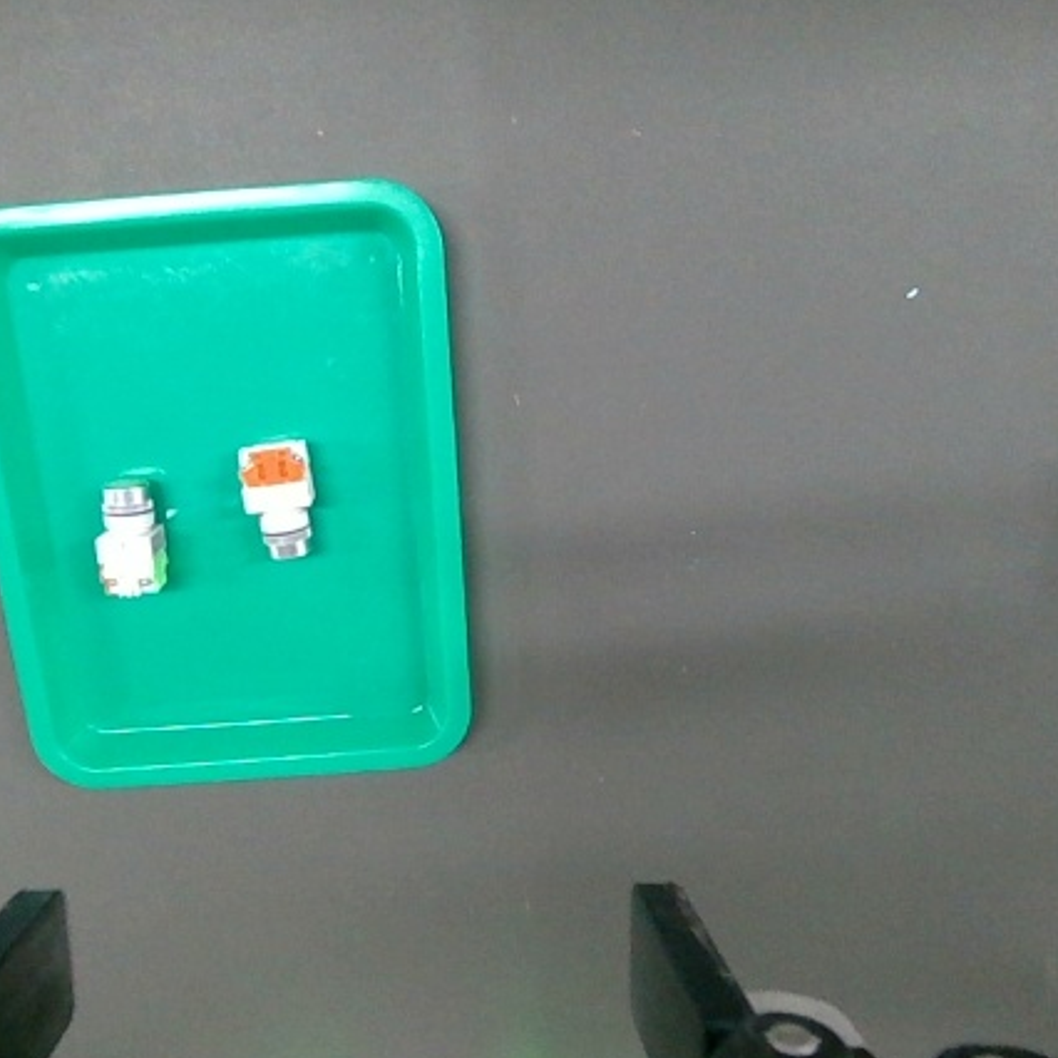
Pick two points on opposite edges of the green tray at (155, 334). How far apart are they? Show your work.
Real span ~ 33.0 cm
Edges: (186, 194), (232, 778)
Apparent span = sqrt((232 - 186)**2 + (778 - 194)**2) = 586 px
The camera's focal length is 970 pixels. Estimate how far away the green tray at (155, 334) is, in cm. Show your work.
Depth = focal length * real span / apparent span = 970 * 33.0 / 586 = 54.6 cm
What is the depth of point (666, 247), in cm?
52.3
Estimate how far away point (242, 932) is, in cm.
64.5
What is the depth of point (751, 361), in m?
0.541
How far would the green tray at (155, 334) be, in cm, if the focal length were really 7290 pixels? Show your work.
Depth = focal length * real span / apparent span = 7290 * 33.0 / 586 = 410.5 cm
